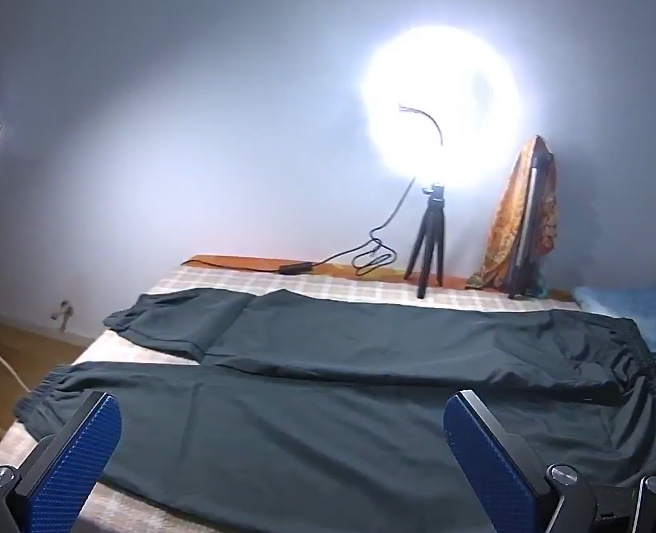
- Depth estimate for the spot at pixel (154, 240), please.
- approximately 85.3 cm
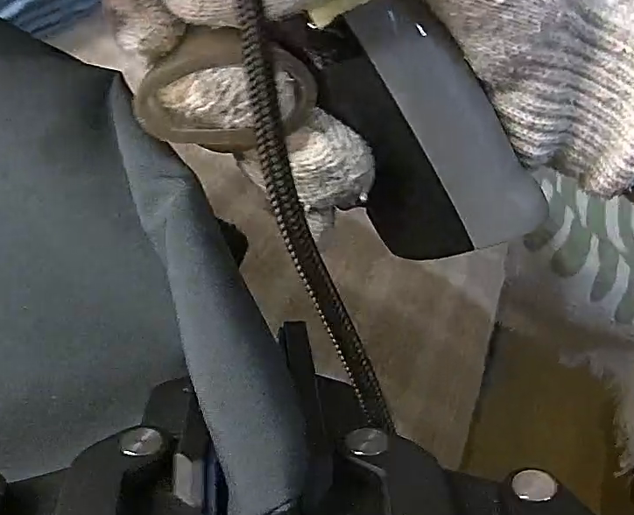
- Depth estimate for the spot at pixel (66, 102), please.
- approximately 14.3 cm
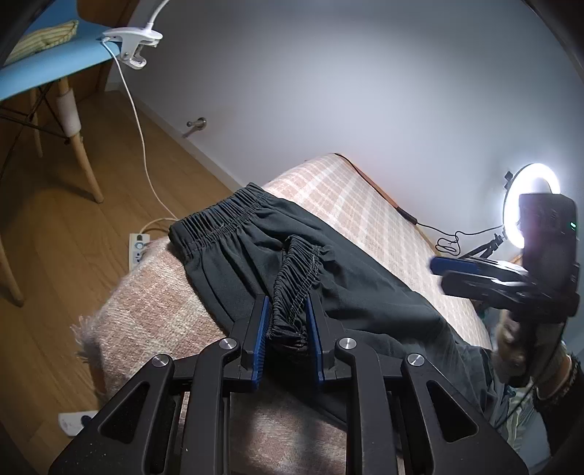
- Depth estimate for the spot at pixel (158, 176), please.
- approximately 62.7 cm
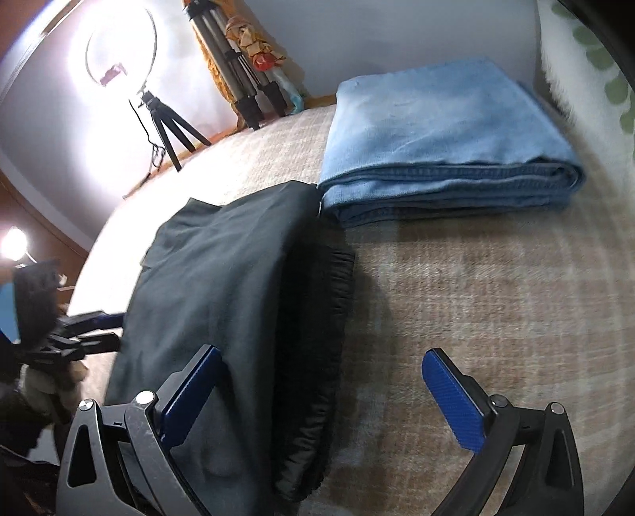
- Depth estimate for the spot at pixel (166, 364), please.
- approximately 12.5 cm
